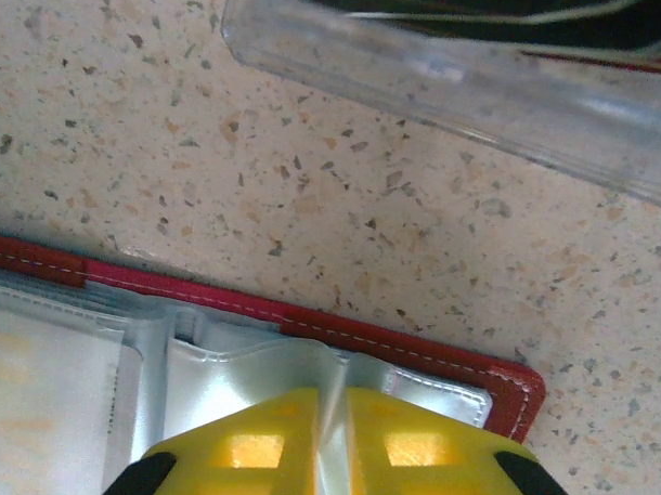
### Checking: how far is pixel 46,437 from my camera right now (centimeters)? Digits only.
8.9

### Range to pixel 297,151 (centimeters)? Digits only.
8.2

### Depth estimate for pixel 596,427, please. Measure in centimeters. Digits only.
9.6

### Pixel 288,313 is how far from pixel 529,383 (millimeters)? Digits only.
54

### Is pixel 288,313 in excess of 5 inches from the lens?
nope

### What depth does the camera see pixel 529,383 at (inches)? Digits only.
3.6

